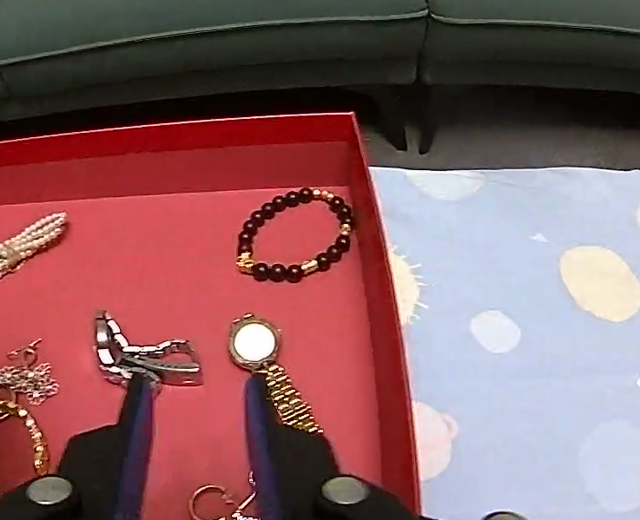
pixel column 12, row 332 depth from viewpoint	233 millimeters.
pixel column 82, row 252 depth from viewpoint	272 millimeters.
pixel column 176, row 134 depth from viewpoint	277 millimeters.
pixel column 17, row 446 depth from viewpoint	191 millimeters.
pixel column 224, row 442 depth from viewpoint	202 millimeters.
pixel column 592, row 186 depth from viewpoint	315 millimeters.
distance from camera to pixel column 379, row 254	216 millimeters.
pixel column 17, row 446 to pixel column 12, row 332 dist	67 millimeters.
